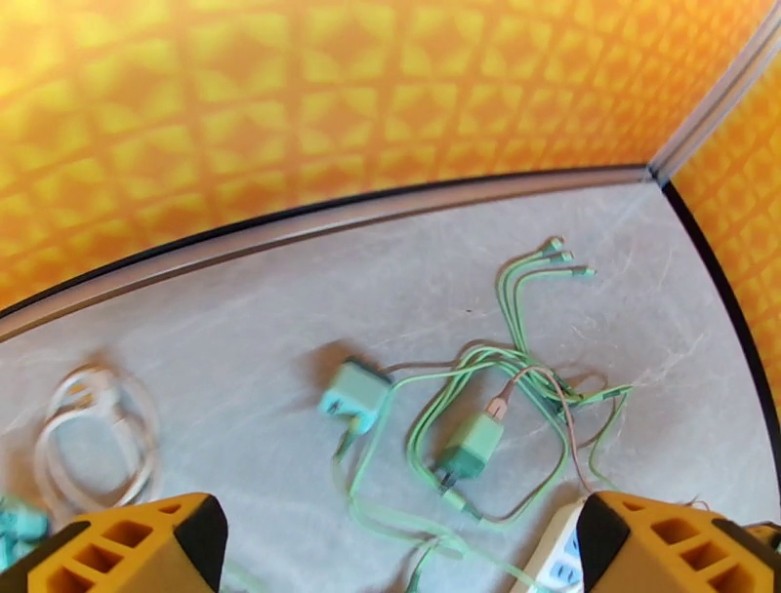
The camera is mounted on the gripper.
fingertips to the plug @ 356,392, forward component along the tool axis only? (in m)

0.175

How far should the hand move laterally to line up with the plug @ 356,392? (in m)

left: 0.029

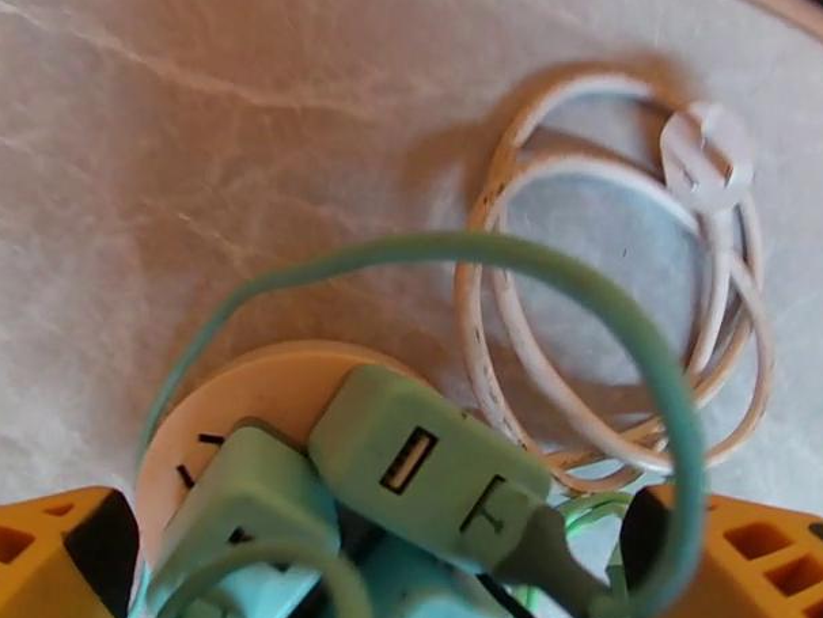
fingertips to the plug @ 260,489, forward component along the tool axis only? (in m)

0.005

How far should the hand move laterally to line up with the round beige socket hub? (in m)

left: 0.022

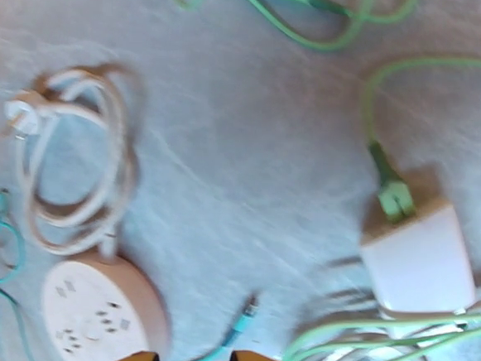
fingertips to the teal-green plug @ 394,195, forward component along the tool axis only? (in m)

0.061

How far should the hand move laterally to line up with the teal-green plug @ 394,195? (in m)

right: 0.087

